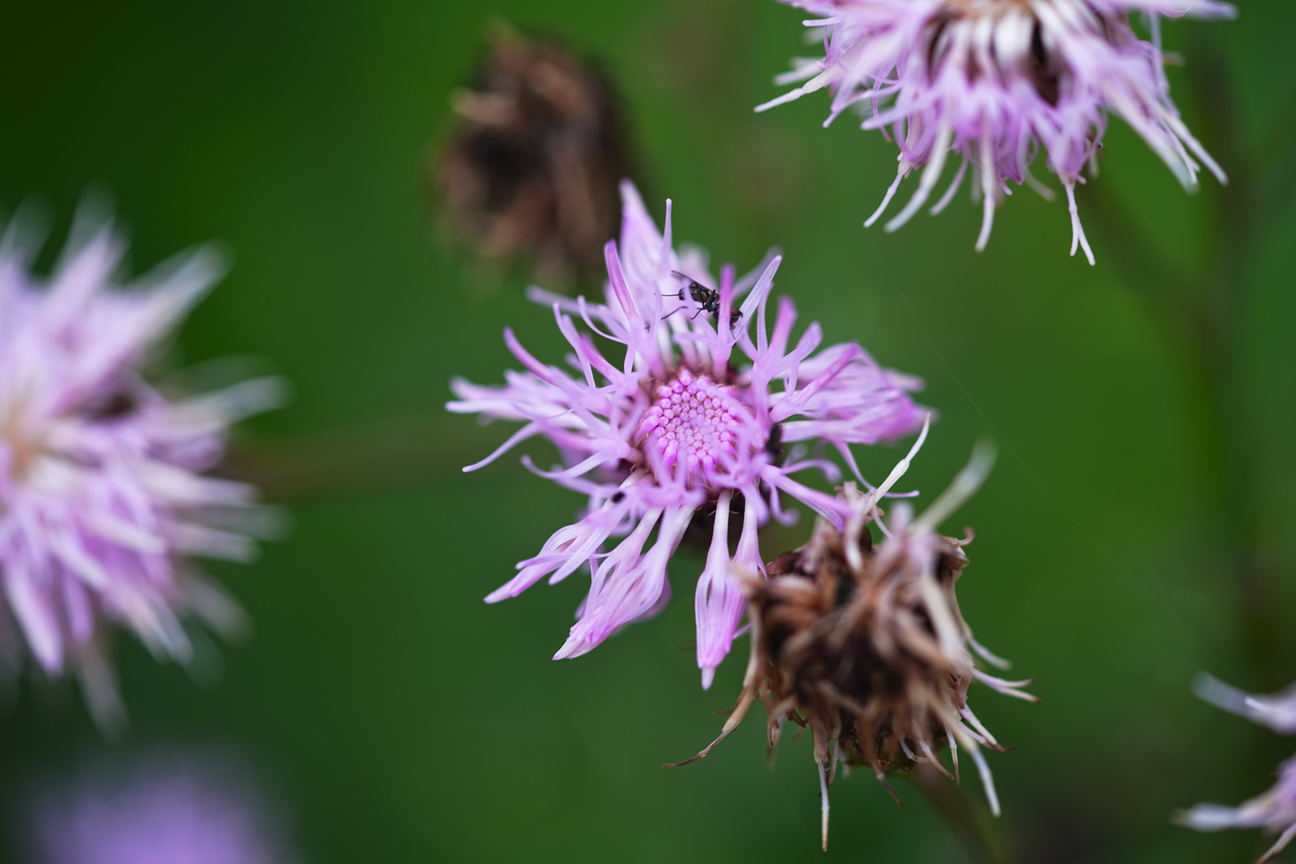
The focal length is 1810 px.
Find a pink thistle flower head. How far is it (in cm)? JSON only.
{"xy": [681, 428], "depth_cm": 9.1}
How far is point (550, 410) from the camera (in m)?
0.092
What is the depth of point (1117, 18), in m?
0.088
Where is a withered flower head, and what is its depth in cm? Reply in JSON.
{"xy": [873, 642], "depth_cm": 8.2}
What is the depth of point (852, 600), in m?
0.083
